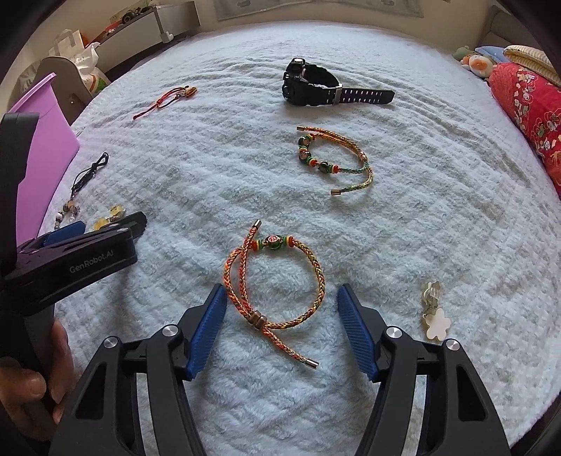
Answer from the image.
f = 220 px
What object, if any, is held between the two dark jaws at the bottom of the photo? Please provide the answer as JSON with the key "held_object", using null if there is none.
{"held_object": null}
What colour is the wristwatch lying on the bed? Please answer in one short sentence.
The wristwatch is black.
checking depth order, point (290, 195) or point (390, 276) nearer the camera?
point (390, 276)
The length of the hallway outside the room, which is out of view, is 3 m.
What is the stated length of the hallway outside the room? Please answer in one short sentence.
The stated length of the hallway is 3 m.
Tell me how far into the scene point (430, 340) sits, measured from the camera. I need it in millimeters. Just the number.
93
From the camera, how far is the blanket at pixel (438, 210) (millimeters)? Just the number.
130
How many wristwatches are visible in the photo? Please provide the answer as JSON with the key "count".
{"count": 1}
